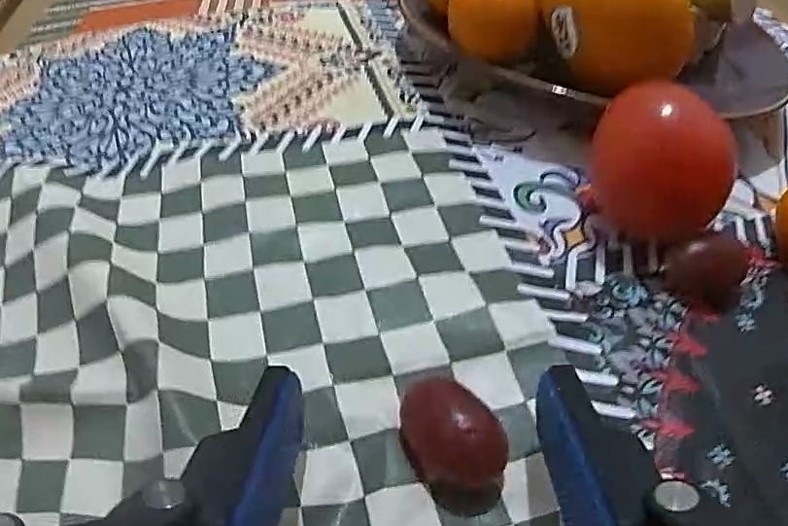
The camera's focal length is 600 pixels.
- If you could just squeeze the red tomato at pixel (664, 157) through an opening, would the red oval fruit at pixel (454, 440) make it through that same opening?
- Yes
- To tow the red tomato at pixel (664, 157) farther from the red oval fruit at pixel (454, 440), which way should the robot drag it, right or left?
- Right
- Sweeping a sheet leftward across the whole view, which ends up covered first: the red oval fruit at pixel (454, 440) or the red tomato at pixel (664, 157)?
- The red tomato
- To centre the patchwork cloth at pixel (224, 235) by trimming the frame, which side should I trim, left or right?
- Right
